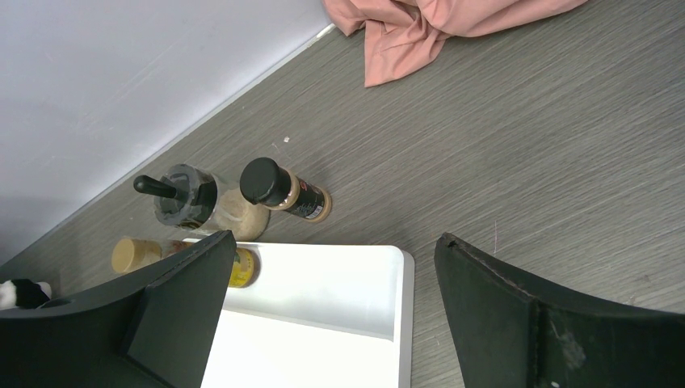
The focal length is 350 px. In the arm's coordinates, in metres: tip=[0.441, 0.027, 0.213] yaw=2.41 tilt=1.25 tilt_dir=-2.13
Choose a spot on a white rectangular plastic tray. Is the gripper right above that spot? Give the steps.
White rectangular plastic tray: pixel (315, 326)
Going straight down, the gripper lands at: (430, 281)
Error right in the picture ~ -0.109 m
Error up in the picture ~ -0.039 m
Picture right, in the arm's axes = (cos(yaw), sin(yaw)) = (cos(2.41), sin(2.41)) = (-0.744, 0.668)
Picture up, in the arm's axes = (-sin(yaw), cos(yaw)) = (-0.668, -0.744)
Move = error right * picture right + error up * picture up = -0.109 * (-0.744, 0.668) + (-0.039) * (-0.668, -0.744) = (0.107, -0.044) m
Goal = tip + move = (0.441, 0.027) + (0.107, -0.044) = (0.548, -0.017) m
Distance to move = sqrt(0.107**2 + (-0.044)**2) = 0.116 m
Lined up (within 0.02 m)? 0.116 >= 0.02, so no
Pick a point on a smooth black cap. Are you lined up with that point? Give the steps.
Smooth black cap: pixel (265, 178)
Going straight down, the gripper lands at: (430, 281)
Error right in the picture ~ -0.108 m
Error up in the picture ~ 0.079 m
Picture right, in the arm's axes = (cos(yaw), sin(yaw)) = (cos(2.41), sin(2.41)) = (-0.744, 0.668)
Picture up, in the arm's axes = (-sin(yaw), cos(yaw)) = (-0.668, -0.744)
Move = error right * picture right + error up * picture up = -0.108 * (-0.744, 0.668) + 0.079 * (-0.668, -0.744) = (0.028, -0.131) m
Goal = tip + move = (0.441, 0.027) + (0.028, -0.131) = (0.469, -0.104) m
Distance to move = sqrt(0.028**2 + (-0.131)**2) = 0.134 m
Lined up (within 0.02 m)? 0.134 >= 0.02, so no
